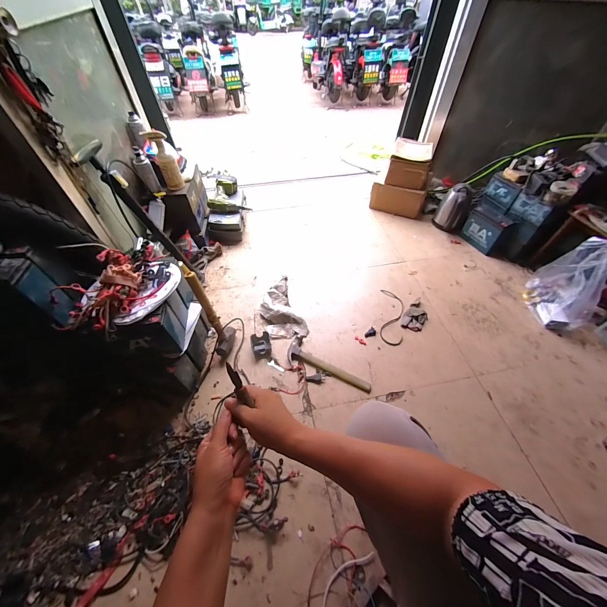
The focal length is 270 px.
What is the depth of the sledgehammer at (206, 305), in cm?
89.8
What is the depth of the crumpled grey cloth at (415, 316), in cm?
110.9
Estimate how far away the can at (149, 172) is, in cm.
110.1
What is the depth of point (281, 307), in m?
1.086
